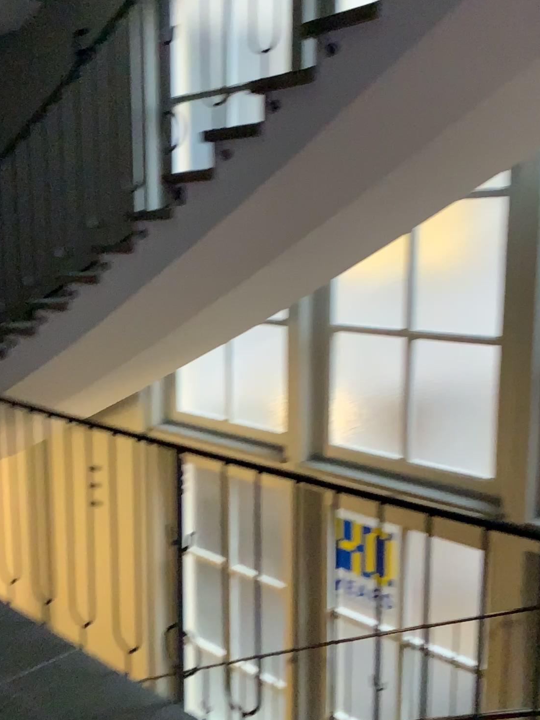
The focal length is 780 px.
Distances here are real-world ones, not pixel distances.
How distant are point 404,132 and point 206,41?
0.94 m

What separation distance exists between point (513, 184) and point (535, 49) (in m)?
1.78

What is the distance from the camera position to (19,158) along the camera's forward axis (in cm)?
422

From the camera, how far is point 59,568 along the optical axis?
122 inches

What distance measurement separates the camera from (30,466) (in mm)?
3200

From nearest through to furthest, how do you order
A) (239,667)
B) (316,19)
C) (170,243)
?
1. (239,667)
2. (316,19)
3. (170,243)

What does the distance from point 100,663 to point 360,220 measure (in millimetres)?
2185

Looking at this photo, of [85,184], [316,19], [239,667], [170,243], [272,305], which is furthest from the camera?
[272,305]

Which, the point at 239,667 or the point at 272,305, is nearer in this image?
the point at 239,667

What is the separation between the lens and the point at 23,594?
3.38 meters

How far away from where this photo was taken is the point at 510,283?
4.46 meters

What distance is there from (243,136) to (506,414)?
2342mm

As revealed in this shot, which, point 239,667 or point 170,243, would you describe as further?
point 170,243

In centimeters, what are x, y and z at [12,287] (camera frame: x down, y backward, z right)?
(-42, -440, -148)

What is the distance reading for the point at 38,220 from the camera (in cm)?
419

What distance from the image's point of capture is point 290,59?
2935 mm

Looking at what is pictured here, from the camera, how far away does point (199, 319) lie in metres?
4.27

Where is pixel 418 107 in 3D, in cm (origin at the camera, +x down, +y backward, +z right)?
(-93, -288, 55)

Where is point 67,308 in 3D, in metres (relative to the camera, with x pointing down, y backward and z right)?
(-0.28, -4.19, -1.10)

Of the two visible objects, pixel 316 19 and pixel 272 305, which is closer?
pixel 316 19

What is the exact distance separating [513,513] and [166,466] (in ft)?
8.68

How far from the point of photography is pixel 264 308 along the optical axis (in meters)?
4.52

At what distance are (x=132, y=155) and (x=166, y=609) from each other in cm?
207
